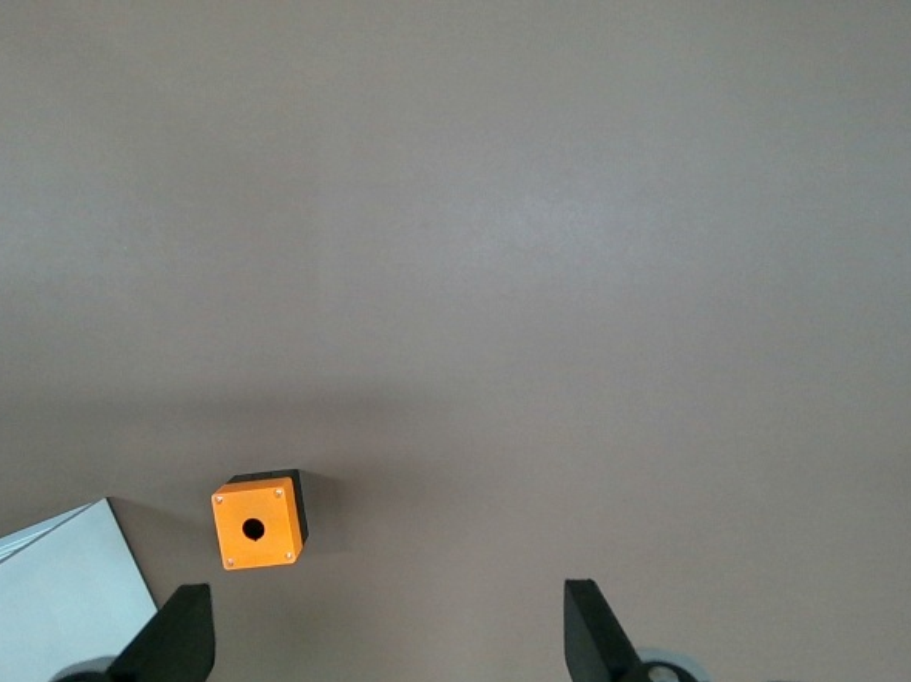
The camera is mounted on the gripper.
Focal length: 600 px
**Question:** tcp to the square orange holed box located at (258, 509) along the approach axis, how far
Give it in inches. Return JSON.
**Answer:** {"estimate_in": 15.7}

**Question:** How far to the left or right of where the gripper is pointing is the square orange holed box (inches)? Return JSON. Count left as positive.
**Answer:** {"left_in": 5.8}

